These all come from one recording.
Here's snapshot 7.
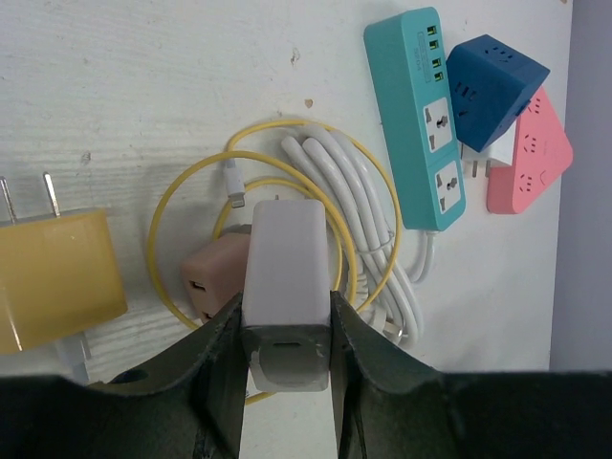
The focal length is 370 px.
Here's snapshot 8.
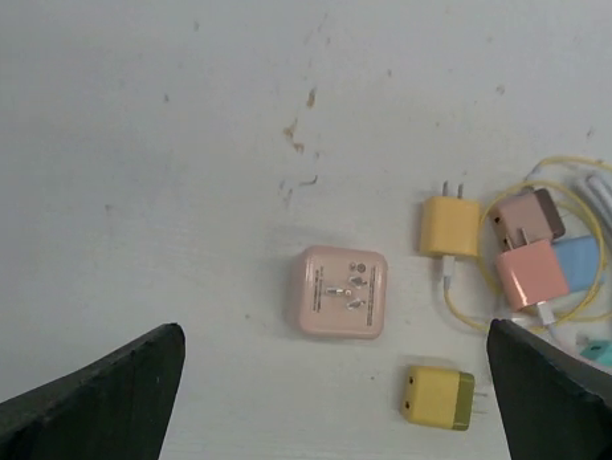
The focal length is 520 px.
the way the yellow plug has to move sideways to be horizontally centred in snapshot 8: left.
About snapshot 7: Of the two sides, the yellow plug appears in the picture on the left.
